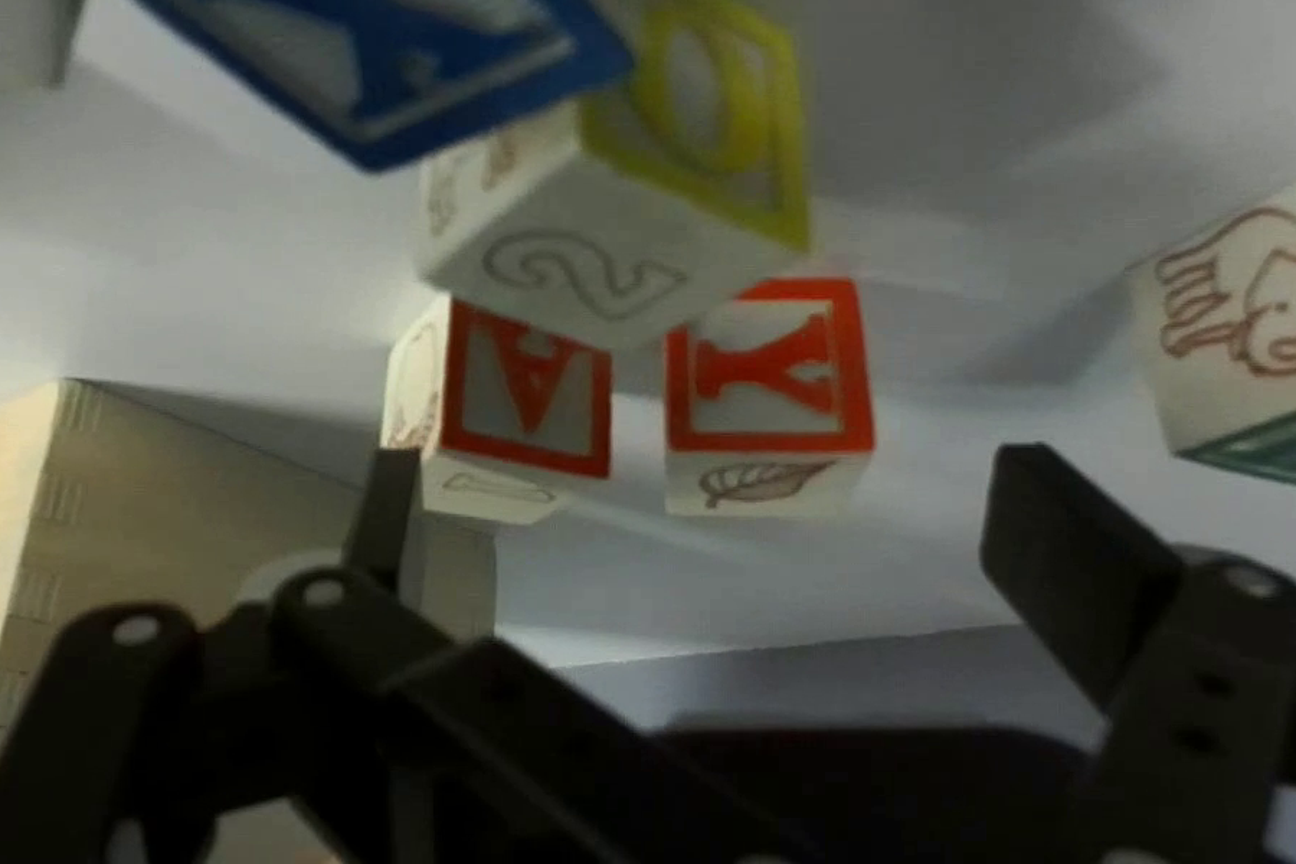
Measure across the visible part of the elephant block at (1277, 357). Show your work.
Real size ≈ 4.1 cm
Edges: (1277, 195), (1277, 481)
Size in the image = 481 - 195 = 286 px
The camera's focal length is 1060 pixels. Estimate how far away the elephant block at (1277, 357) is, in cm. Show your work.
Depth = focal length * real size / size in the image = 1060 * 4.1 / 286 = 15.2 cm
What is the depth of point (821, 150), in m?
0.137
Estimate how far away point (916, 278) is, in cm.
16.5
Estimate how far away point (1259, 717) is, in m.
0.087
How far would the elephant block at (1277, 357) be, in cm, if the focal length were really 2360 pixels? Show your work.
Depth = focal length * real size / size in the image = 2360 * 4.1 / 286 = 33.8 cm
